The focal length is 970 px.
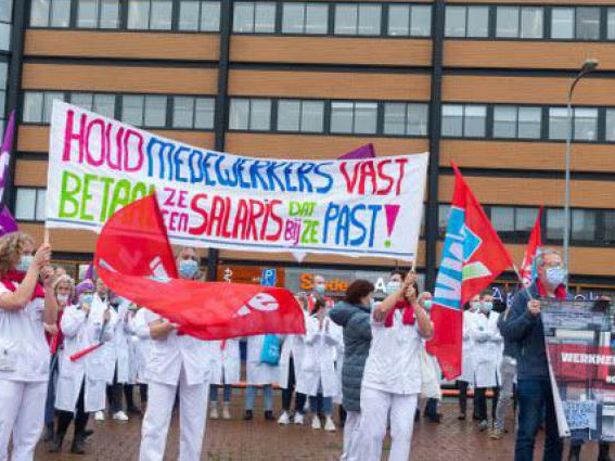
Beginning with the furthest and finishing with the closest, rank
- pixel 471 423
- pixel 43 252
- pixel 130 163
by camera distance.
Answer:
pixel 471 423
pixel 130 163
pixel 43 252

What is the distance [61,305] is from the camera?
36.5 feet

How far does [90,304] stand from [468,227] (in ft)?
18.9

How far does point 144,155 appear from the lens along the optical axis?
8024 millimetres

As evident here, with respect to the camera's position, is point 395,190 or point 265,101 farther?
point 265,101

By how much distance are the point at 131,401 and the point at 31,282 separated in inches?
372

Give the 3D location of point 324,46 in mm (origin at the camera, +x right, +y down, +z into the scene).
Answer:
(655, -7007, 36840)

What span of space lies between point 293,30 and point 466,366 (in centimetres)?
2304

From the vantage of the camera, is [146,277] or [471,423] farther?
[471,423]

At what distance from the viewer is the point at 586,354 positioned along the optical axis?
8296 mm

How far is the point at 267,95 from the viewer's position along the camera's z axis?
36.9 m

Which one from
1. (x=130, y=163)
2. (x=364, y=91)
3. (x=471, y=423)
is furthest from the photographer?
(x=364, y=91)

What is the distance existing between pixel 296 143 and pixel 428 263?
6.73 metres

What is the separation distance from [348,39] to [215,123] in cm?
596

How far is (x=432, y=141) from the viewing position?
120ft

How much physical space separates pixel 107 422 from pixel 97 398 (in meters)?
1.69

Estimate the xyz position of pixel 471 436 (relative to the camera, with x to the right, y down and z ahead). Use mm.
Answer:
(2391, 3015, 14300)

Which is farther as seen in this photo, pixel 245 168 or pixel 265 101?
pixel 265 101

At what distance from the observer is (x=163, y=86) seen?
36.8 meters

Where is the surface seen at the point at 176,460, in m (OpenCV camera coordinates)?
(-1.46, 2.57, 10.73)

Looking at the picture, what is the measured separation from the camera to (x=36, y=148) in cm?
3708

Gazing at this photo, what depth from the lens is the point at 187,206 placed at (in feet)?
26.6

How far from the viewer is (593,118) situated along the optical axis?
36.8 metres
